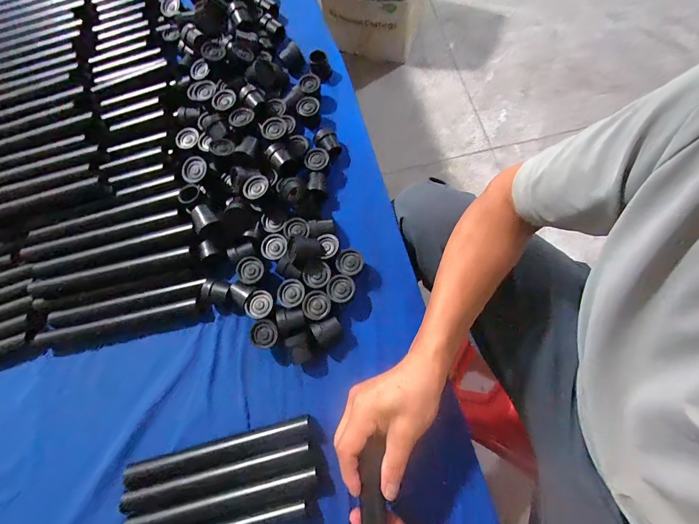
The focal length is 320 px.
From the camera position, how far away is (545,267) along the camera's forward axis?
0.44 metres

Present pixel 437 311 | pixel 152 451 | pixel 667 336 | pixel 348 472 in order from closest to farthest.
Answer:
1. pixel 667 336
2. pixel 348 472
3. pixel 437 311
4. pixel 152 451

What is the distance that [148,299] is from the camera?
1.386 feet

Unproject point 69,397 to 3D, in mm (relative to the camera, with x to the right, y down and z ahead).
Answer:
(-373, 181, 419)

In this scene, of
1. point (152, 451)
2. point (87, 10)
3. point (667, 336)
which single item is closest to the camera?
point (667, 336)

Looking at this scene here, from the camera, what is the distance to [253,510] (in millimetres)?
344

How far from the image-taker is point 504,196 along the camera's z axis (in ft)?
1.14

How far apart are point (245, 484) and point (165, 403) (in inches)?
5.70

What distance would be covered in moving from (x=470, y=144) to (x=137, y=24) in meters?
1.09

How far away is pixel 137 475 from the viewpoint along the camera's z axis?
0.36 meters

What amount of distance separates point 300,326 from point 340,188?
0.20 metres

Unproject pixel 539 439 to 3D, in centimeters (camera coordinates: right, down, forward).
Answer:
(26.5, 24.8, 43.9)

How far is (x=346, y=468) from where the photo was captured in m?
0.29

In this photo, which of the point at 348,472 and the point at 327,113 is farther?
the point at 327,113

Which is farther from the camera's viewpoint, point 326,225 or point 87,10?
point 87,10

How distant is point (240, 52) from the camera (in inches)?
19.49

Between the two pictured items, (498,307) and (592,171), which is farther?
(498,307)

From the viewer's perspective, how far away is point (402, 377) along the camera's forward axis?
0.31 m

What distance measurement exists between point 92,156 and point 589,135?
0.60 metres

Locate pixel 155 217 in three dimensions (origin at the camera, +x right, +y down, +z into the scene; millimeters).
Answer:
(-266, -61, 431)

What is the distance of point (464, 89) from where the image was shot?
4.037ft

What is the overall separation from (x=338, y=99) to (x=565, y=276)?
0.42 meters

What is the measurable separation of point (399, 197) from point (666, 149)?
276 millimetres
